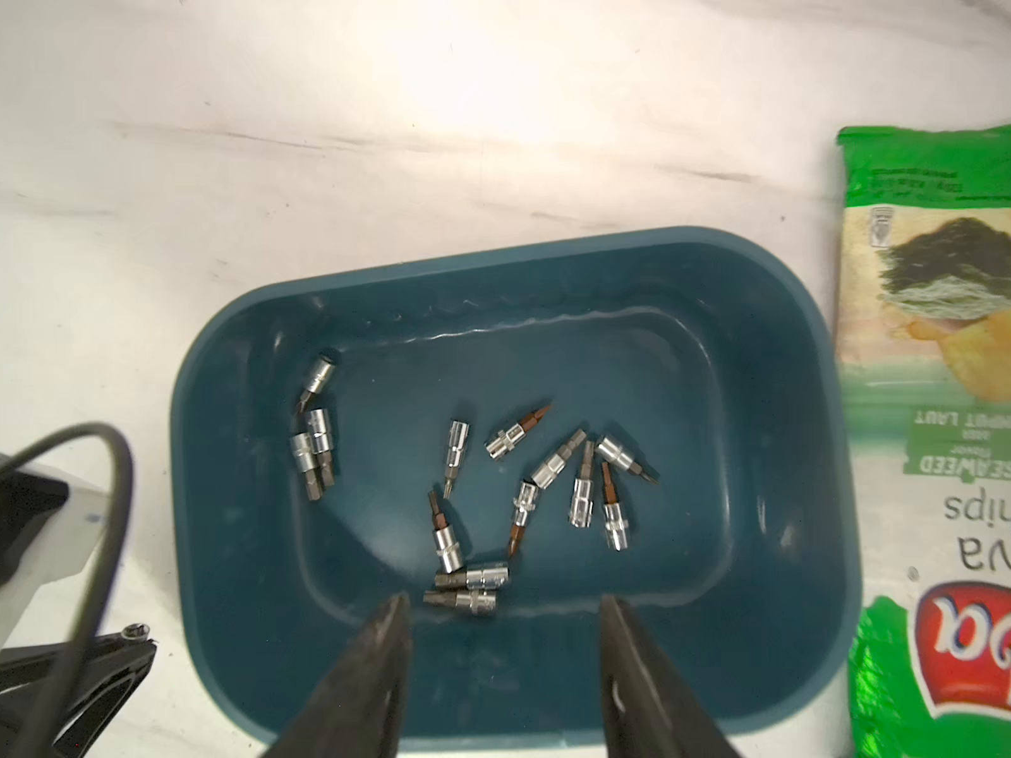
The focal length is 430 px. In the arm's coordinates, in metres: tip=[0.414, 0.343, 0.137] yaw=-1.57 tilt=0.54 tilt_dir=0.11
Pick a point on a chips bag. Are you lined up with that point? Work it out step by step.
Chips bag: pixel (995, 330)
Spot straight below the gripper: (522, 507)
Gap right in the image ≈ 0.204 m
Gap up in the image ≈ 0.079 m
Image right, in the arm's axes = (cos(yaw), sin(yaw)) = (cos(-1.57), sin(-1.57)) = (0.001, -1.000)
Image up, in the arm's axes = (-sin(yaw), cos(yaw)) = (1.000, 0.001)
Move = gap right × image right + gap up × image up = 0.204 × (0.001, -1.000) + 0.079 × (1.000, 0.001) = (0.079, -0.204) m
Target = tip + move = (0.414, 0.343) + (0.079, -0.204) = (0.493, 0.139) m
Distance to move = √(0.079² + (-0.204)²) = 0.219 m
Lined up (within 0.02 m)? 0.219 ≥ 0.02, so no
